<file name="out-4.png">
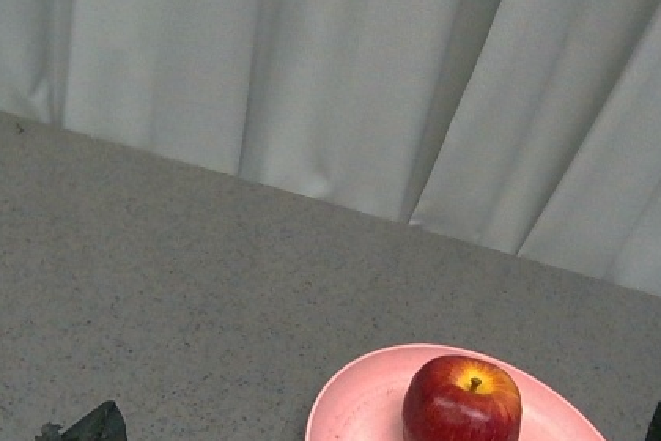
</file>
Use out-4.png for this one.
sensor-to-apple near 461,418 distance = 0.38 m.
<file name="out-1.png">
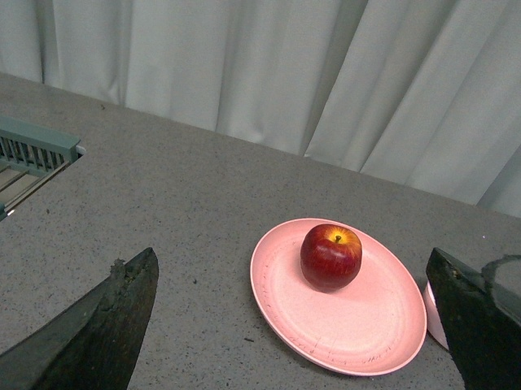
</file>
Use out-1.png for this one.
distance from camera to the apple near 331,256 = 0.38 m.
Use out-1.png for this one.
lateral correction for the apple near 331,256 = Right 0.07 m.
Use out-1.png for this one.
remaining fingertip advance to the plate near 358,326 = 0.18 m.
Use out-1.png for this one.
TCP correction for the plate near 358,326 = Right 0.11 m; down 0.26 m.
